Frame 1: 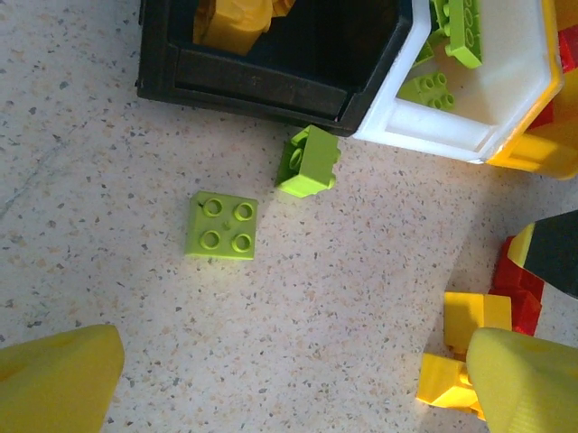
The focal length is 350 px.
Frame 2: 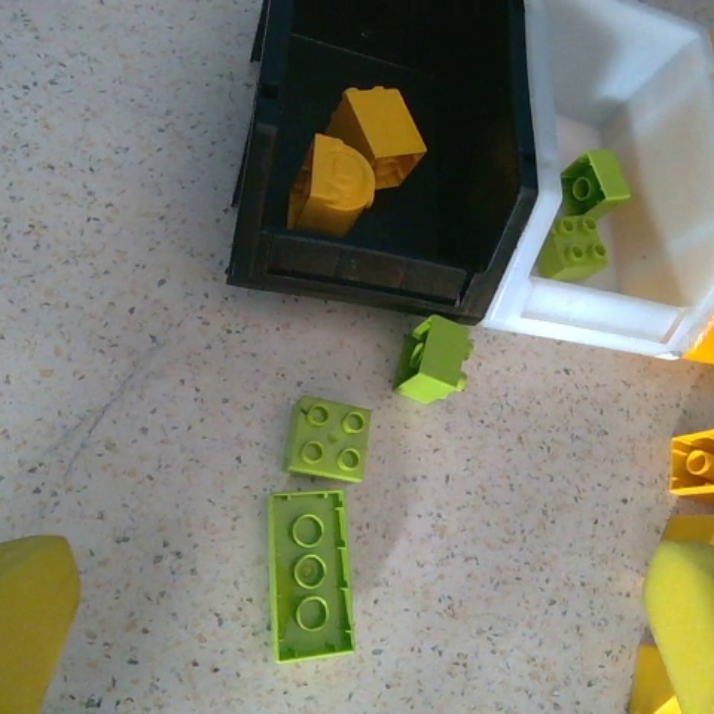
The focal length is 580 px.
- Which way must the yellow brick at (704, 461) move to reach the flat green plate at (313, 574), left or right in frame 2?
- Left
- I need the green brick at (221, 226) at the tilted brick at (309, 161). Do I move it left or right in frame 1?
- Right
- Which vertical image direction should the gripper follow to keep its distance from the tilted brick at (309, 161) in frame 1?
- Down
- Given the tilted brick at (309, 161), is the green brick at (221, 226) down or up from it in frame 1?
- Down
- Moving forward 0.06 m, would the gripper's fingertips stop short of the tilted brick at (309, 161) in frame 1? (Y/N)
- Y
